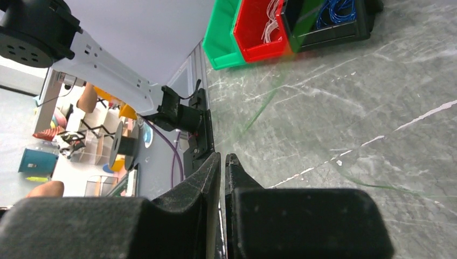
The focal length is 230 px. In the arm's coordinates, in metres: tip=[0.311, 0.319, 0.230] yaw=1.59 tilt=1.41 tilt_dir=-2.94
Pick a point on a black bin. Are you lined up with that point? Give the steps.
Black bin: pixel (308, 39)
Where the gripper would land, going straight down: (363, 198)
Gap right in the image ≈ -0.008 m
Gap up in the image ≈ 0.236 m
Image right, in the arm's axes = (cos(yaw), sin(yaw)) = (cos(1.59), sin(1.59)) = (-0.019, 1.000)
Image up, in the arm's axes = (-sin(yaw), cos(yaw)) = (-1.000, -0.019)
Move = gap right * image right + gap up * image up = -0.008 * (-0.019, 1.000) + 0.236 * (-1.000, -0.019) = (-0.236, -0.012) m
New position = tip + move = (0.311, 0.319) + (-0.236, -0.012) = (0.075, 0.307) m
Length of the move = sqrt((-0.236)^2 + (-0.012)^2) = 0.236 m
Lined up (within 0.02 m)? 0.236 >= 0.02, so no
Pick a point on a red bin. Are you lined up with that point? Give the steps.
Red bin: pixel (257, 51)
Where the gripper would land, going straight down: (363, 198)
Gap right in the image ≈ -0.110 m
Gap up in the image ≈ 0.282 m
Image right, in the arm's axes = (cos(yaw), sin(yaw)) = (cos(1.59), sin(1.59)) = (-0.019, 1.000)
Image up, in the arm's axes = (-sin(yaw), cos(yaw)) = (-1.000, -0.019)
Move = gap right * image right + gap up * image up = -0.110 * (-0.019, 1.000) + 0.282 * (-1.000, -0.019) = (-0.280, -0.115) m
New position = tip + move = (0.311, 0.319) + (-0.280, -0.115) = (0.031, 0.204) m
Length of the move = sqrt((-0.280)^2 + (-0.115)^2) = 0.303 m
Lined up (within 0.02 m)? 0.303 >= 0.02, so no
